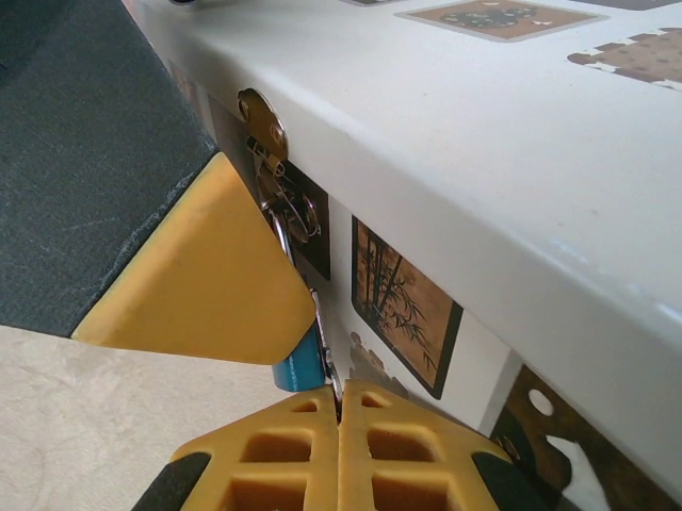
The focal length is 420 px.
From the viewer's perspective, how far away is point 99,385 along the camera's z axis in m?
0.22

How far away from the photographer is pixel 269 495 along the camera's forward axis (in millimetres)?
61

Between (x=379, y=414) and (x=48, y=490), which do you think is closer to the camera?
(x=379, y=414)

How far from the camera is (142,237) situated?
0.06m

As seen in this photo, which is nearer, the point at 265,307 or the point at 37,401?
the point at 265,307

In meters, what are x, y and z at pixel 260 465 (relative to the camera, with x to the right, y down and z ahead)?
(-0.011, 0.031, 0.061)

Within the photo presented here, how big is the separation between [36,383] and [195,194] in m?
0.24

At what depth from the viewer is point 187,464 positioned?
6.1 cm

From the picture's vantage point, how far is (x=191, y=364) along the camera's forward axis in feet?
0.70

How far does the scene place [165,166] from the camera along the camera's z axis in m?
0.06

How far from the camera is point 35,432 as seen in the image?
0.703 ft

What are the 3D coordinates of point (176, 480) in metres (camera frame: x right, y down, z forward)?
(-0.022, 0.032, 0.058)

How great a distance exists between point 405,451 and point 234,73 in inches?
3.10

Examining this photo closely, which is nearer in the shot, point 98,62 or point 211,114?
point 98,62

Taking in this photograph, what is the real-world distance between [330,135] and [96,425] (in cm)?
21.3

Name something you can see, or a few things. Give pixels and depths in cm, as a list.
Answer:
- padlock (298, 368): 8.8 cm
- white box (512, 149): 5.6 cm

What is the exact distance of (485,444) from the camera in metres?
0.07

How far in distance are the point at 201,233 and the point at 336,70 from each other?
3.7cm
